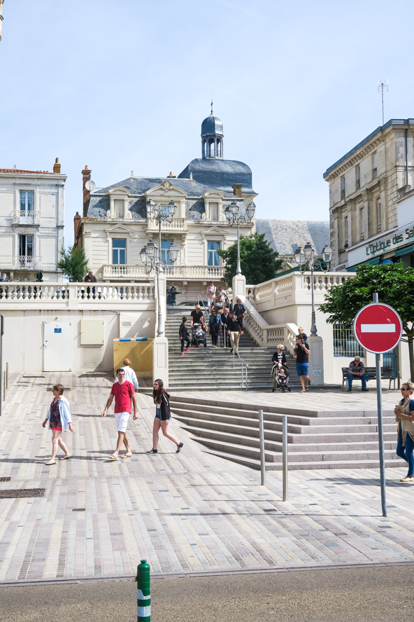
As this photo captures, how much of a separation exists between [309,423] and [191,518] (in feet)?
19.1

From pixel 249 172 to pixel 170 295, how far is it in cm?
2861

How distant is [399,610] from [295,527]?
3061 mm

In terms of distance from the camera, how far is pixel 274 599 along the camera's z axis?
6300 millimetres

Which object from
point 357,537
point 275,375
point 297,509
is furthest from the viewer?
point 275,375

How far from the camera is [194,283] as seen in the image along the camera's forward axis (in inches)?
2081

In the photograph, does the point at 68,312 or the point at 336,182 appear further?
the point at 336,182

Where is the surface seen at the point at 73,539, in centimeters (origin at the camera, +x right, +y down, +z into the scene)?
(-158, 271, 840)

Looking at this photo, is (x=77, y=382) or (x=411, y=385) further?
(x=77, y=382)

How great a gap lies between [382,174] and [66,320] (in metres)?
26.0

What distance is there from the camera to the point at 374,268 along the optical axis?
22.7m

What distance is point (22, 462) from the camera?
13.4 meters

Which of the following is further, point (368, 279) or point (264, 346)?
point (264, 346)

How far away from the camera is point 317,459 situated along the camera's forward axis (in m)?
13.4

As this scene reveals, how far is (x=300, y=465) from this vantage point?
1311cm

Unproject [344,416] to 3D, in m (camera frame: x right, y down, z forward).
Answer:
(2.98, 2.28, 15.35)

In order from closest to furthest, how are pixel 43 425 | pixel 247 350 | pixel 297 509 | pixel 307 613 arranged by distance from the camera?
pixel 307 613, pixel 297 509, pixel 43 425, pixel 247 350

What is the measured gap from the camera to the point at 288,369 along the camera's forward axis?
24.9 meters

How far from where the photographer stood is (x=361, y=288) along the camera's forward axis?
21841 mm

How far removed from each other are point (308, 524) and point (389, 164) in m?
39.7

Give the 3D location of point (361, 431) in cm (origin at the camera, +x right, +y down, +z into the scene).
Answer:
(319, 249, 1462)

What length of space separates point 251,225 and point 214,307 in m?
21.4

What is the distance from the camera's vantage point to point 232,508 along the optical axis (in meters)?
10.1
